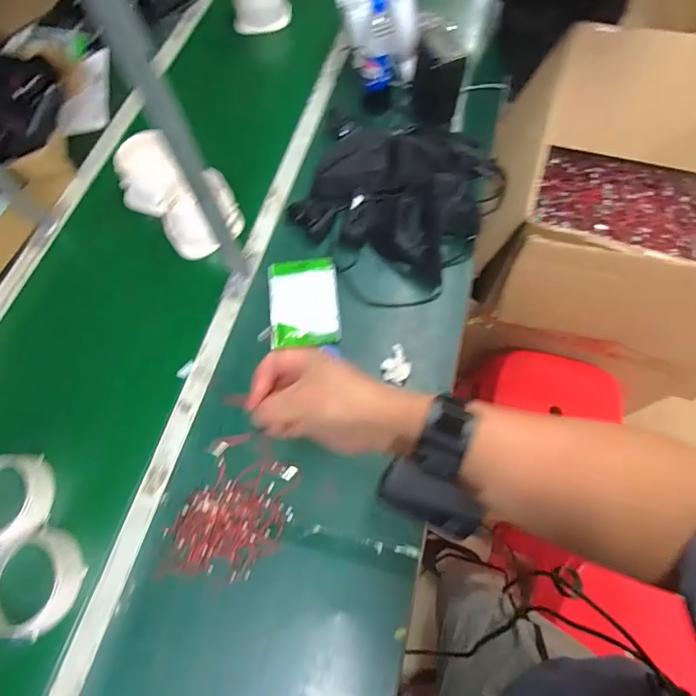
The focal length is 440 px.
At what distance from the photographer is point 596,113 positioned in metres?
1.03

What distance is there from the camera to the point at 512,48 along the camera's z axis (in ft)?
3.28

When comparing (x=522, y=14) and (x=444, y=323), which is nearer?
(x=444, y=323)

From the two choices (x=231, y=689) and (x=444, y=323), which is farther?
(x=444, y=323)

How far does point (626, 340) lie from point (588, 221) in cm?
28.0

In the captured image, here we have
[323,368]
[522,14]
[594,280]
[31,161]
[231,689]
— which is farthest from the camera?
[522,14]

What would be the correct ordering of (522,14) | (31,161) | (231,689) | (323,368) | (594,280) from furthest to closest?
1. (522,14)
2. (31,161)
3. (594,280)
4. (231,689)
5. (323,368)

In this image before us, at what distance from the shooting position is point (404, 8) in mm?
871

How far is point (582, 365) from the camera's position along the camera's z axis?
106.0cm

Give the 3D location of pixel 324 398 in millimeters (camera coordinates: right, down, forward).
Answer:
(-19, 39, 352)

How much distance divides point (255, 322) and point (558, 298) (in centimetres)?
53.6

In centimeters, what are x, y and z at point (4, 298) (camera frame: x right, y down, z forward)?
(-68.2, -10.0, 83.9)

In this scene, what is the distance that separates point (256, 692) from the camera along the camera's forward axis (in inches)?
23.89

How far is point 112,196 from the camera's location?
0.93 meters

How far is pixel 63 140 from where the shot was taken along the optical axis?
2.932 ft

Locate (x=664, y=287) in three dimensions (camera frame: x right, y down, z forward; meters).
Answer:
(0.474, -0.093, 0.688)

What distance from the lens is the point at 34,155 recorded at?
829 millimetres

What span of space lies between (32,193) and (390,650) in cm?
103.1

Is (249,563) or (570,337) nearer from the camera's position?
(249,563)

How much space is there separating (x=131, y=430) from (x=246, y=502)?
34.2 cm

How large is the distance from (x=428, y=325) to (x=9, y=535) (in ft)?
2.37

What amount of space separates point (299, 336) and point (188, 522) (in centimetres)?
33.8

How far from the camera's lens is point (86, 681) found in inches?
23.68
